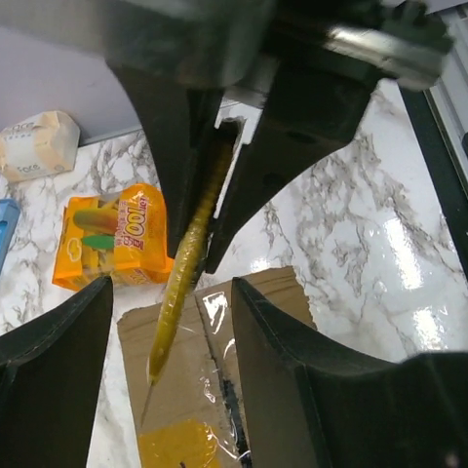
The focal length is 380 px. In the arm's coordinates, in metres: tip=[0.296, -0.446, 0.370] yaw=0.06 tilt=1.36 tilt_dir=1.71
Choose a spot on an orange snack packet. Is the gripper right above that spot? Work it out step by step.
Orange snack packet: at (113, 234)
Going straight down, the gripper lands at: (181, 296)
Error right in the picture ≈ -0.188 m
Error up in the picture ≈ 0.183 m
Picture right, in the arm's axes = (cos(yaw), sin(yaw)) = (cos(0.06), sin(0.06)) = (0.998, 0.060)
Picture up, in the arm's axes = (-sin(yaw), cos(yaw)) = (-0.060, 0.998)
Move = error right · picture right + error up · picture up = -0.188 · (0.998, 0.060) + 0.183 · (-0.060, 0.998) = (-0.199, 0.171) m
Target = tip + move = (0.296, -0.446) + (-0.199, 0.171) = (0.097, -0.275) m
Distance to move = √((-0.199)² + 0.171²) = 0.262 m
Lined up (within 0.02 m)? 0.262 ≥ 0.02, so no
